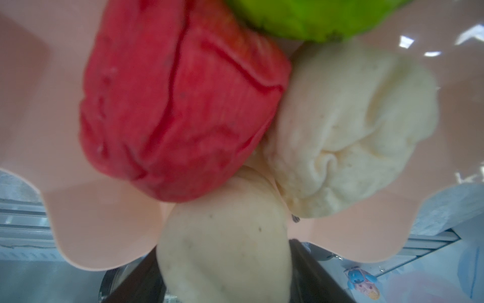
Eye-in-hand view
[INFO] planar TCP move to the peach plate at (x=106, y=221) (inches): left 2.7; up 0.4
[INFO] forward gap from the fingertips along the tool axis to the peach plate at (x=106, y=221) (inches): 0.4
